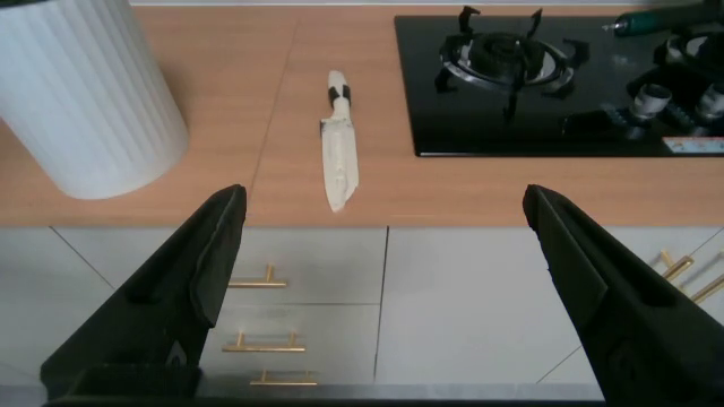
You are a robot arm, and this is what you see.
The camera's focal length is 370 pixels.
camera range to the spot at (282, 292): 58cm.
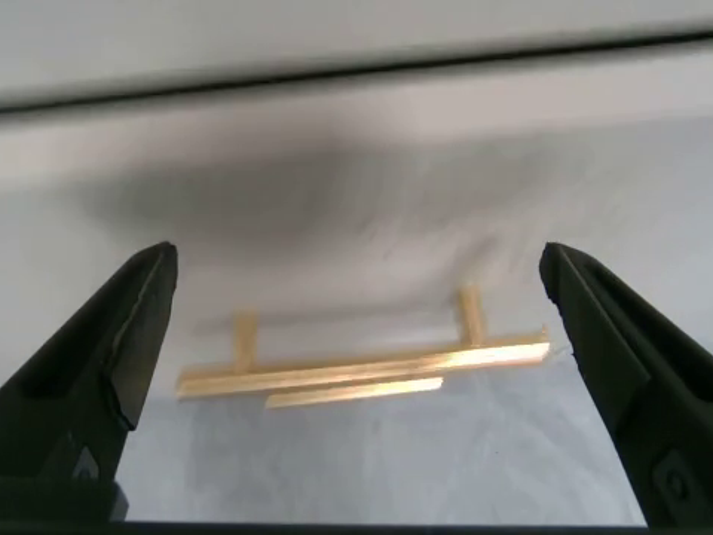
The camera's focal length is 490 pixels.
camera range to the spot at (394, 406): 66cm.
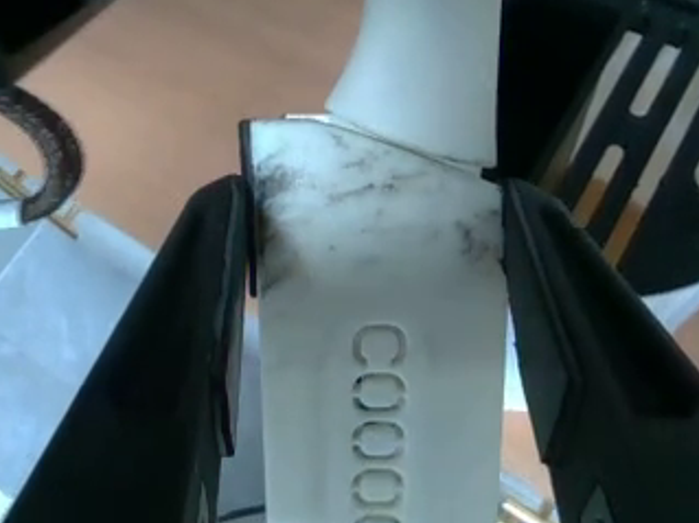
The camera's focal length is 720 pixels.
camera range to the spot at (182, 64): 57cm.
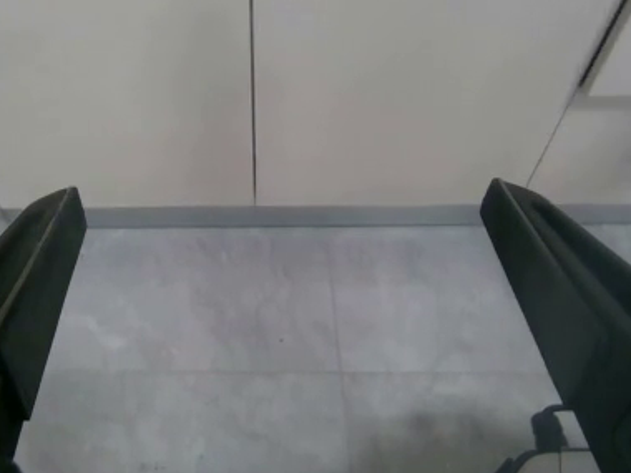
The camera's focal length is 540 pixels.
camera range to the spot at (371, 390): 83cm.
